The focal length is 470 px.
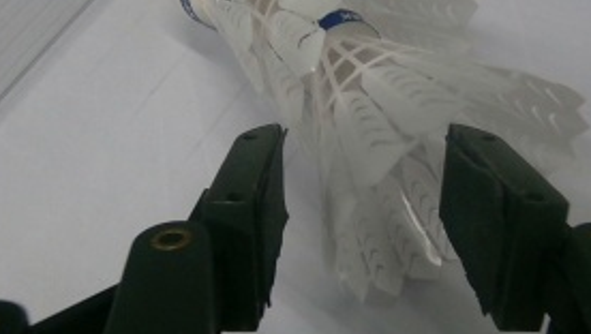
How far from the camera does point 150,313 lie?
0.194 ft

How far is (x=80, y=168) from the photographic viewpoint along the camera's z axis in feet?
0.550

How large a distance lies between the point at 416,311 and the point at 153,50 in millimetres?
132

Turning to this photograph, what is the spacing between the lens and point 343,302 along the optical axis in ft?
0.418

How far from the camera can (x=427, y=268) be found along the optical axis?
115 mm

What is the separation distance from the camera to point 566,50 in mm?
137

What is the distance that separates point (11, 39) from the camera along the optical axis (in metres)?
0.201

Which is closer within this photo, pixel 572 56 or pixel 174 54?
pixel 572 56

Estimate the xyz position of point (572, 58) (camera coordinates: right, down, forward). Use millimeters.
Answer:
(85, -33, 135)

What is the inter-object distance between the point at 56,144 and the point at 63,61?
3.8 cm

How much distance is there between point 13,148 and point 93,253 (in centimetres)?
5.8

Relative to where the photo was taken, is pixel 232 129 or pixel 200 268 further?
pixel 232 129

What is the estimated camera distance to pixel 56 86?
0.185 m

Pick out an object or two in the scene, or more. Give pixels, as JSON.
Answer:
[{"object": "feather skirt", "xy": [377, 142]}]

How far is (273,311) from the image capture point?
0.131m

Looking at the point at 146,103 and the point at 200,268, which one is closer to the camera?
the point at 200,268

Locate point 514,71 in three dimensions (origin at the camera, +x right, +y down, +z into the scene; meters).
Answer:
(0.066, -0.028, 0.133)

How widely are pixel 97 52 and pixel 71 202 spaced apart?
0.062 m
